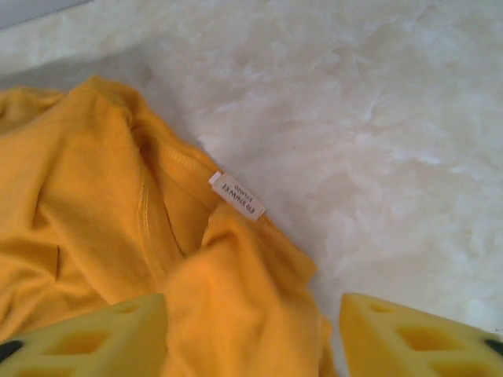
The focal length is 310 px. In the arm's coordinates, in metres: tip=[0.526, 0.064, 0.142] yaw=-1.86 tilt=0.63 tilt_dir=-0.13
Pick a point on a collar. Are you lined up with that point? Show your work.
Collar: at (169, 169)
Where the gripper would land if lowered vertically: (273, 272)
Gap right in the image ≈ -0.074 m
Gap up in the image ≈ 0.074 m
Image right, in the arm's axes = (cos(yaw), sin(yaw)) = (cos(-1.86), sin(-1.86)) = (-0.285, -0.958)
Image up, in the arm's axes = (-sin(yaw), cos(yaw)) = (0.958, -0.285)
Move = gap right · image right + gap up · image up = -0.074 · (-0.285, -0.958) + 0.074 · (0.958, -0.285) = (0.092, 0.050) m
Target = tip + move = (0.526, 0.064) + (0.092, 0.050) = (0.618, 0.114) m
Distance to move = √(0.092² + 0.050²) = 0.105 m
Lined up (within 0.02 m)? 0.105 ≥ 0.02, so no
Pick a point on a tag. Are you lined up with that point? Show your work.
Tag: at (236, 195)
Where the gripper would land if lowered vertically: (273, 272)
Gap right in the image ≈ -0.026 m
Gap up in the image ≈ 0.055 m
Image right, in the arm's axes = (cos(yaw), sin(yaw)) = (cos(-1.86), sin(-1.86)) = (-0.285, -0.958)
Image up, in the arm's axes = (-sin(yaw), cos(yaw)) = (0.958, -0.285)
Move = gap right · image right + gap up · image up = -0.026 · (-0.285, -0.958) + 0.055 · (0.958, -0.285) = (0.060, 0.009) m
Target = tip + move = (0.526, 0.064) + (0.060, 0.009) = (0.586, 0.073) m
Distance to move = √(0.060² + 0.009²) = 0.061 m
Lined up (within 0.02 m)? 0.061 ≥ 0.02, so no
